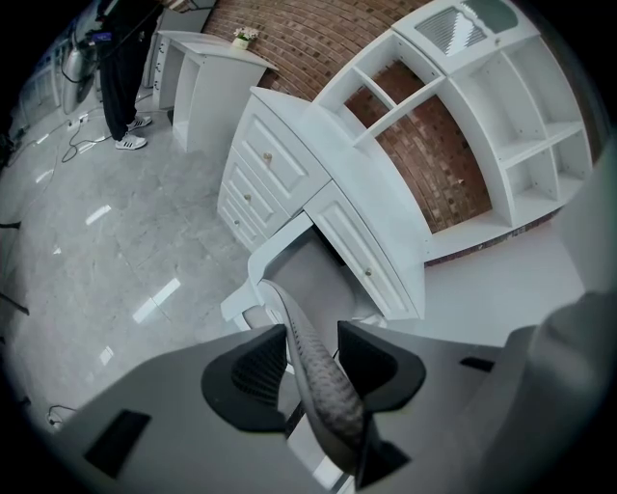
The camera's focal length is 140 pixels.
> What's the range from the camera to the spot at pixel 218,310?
67.2 cm
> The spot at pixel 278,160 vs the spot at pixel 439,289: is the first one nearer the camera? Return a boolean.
true
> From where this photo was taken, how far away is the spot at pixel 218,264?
74.8 cm
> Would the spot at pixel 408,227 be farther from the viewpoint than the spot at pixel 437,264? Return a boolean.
false
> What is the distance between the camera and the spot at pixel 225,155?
97.6 cm
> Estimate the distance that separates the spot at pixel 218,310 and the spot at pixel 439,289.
133.9 cm
